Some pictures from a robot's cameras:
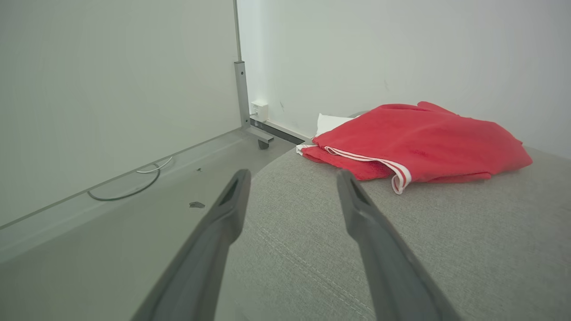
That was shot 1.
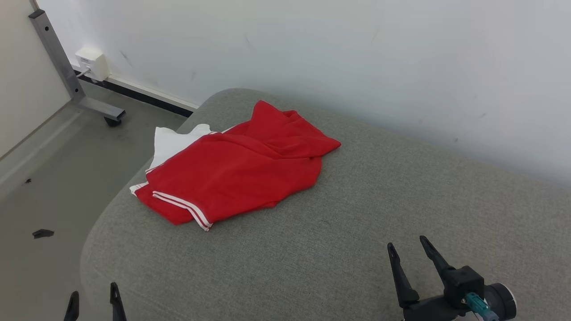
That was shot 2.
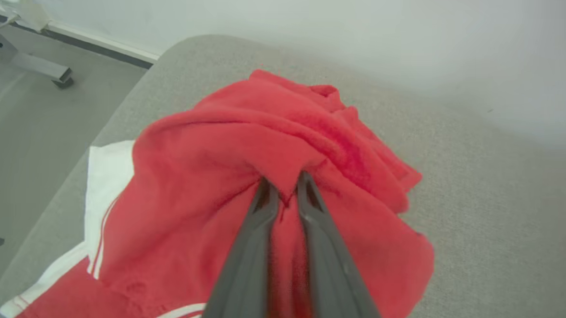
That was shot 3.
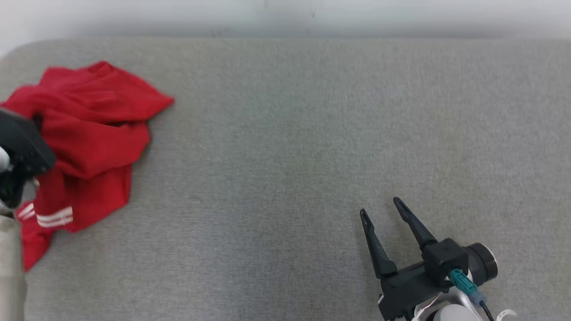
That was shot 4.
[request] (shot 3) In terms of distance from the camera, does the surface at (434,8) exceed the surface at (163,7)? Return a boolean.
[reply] False
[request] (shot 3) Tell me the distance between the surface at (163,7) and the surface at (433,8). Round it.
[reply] 48 cm.
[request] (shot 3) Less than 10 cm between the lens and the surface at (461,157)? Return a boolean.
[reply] False
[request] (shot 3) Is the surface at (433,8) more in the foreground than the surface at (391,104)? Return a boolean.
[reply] False
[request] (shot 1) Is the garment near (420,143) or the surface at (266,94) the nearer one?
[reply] The garment near (420,143).
